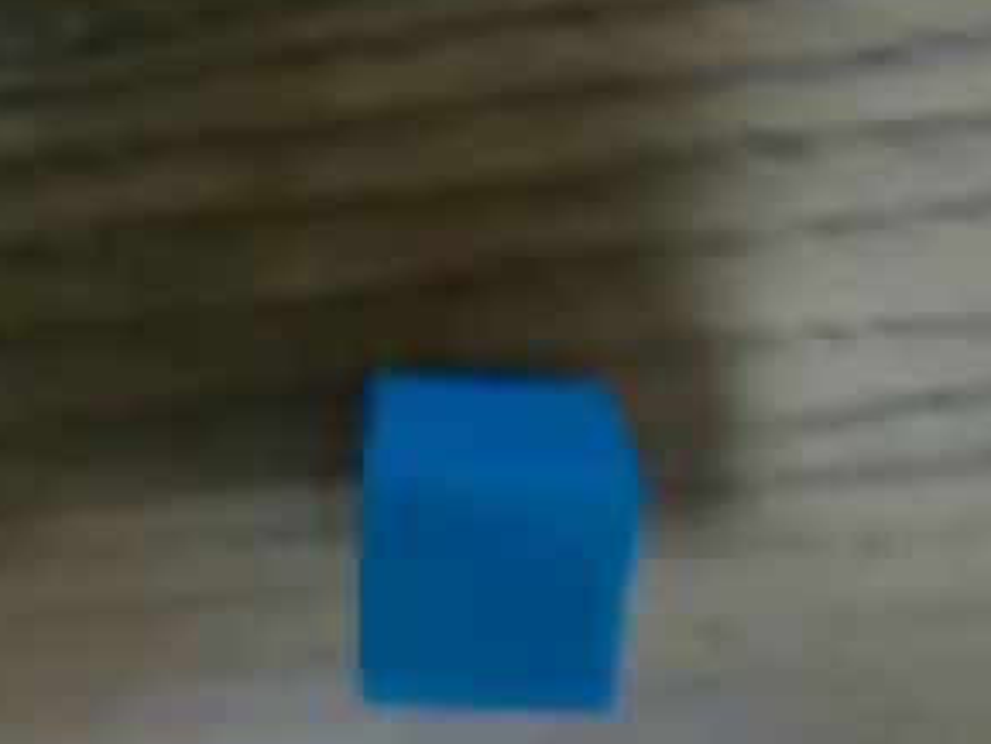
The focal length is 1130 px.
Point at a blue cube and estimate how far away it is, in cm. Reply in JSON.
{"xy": [498, 519], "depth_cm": 10.2}
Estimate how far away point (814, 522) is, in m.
0.132
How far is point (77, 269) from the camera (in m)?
0.115
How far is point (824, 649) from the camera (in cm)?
14.0
